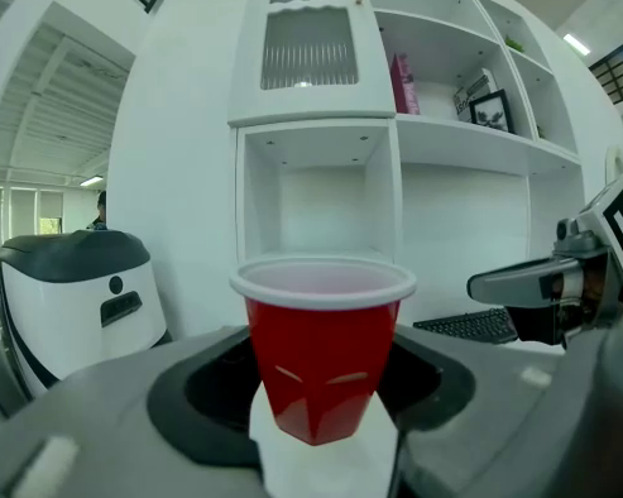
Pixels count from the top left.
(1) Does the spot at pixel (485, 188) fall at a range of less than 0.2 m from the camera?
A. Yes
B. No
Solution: B
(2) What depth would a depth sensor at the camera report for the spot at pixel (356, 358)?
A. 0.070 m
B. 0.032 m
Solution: A
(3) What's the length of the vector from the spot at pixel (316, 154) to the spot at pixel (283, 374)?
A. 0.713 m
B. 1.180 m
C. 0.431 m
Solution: C
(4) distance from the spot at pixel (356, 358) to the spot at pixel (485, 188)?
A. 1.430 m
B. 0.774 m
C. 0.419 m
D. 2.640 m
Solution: B
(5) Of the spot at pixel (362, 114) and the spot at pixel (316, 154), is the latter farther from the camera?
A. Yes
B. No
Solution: A
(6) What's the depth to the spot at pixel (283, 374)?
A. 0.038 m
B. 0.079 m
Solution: B
